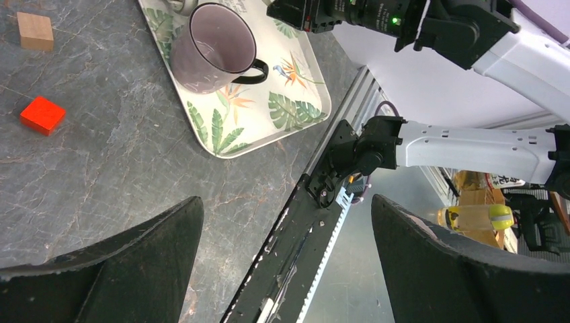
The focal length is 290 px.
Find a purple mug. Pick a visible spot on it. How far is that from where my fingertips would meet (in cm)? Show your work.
Where the fingertips would meet: pixel (286, 198), depth ≈ 14.9 cm
Purple mug: pixel (214, 48), depth ≈ 41.3 cm
Ahead = object depth − fingertip depth = 41.3 − 14.9 = 26.4 cm
Right of the fingertips ≈ -10.5 cm
Down from the fingertips ≈ -18.0 cm
Total distance = √(ahead² + right² + down²) = √(26.4² + (-10.5)² + (-18.0)²) = 33.6 cm
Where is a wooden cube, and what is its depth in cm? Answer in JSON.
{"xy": [34, 25], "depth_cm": 28.3}
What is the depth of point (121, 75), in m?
0.350
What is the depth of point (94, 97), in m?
0.327
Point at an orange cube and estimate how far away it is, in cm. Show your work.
Pixel: (42, 116)
Edge pixels: (34, 129), (50, 101)
Span in the image = √((50 − 34)² + (129 − 101)²) = 32 px
True span ≈ 3.1 cm
Depth = focal length × true span ÷ span in the image = 290 × 3.1 ÷ 32 = 28.1 cm
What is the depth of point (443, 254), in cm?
7.8
